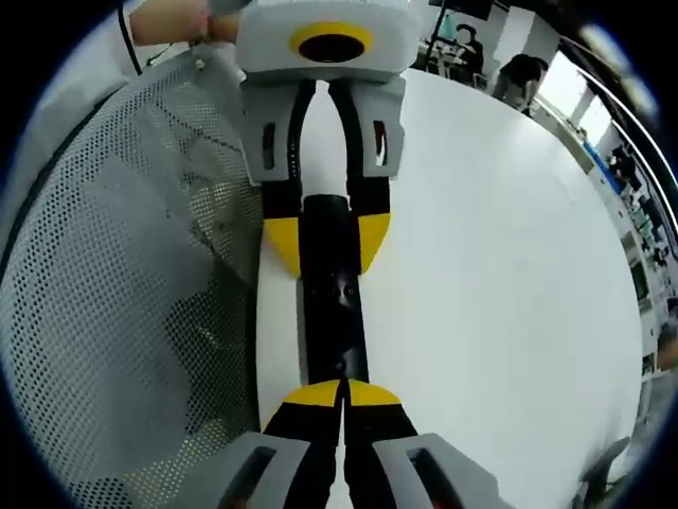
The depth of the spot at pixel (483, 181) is 0.23 m.
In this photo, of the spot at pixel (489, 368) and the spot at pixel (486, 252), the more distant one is the spot at pixel (486, 252).
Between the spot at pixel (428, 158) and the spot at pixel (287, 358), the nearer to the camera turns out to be the spot at pixel (287, 358).
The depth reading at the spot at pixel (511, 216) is 0.21 m.
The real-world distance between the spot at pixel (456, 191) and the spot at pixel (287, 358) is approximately 0.24 m.
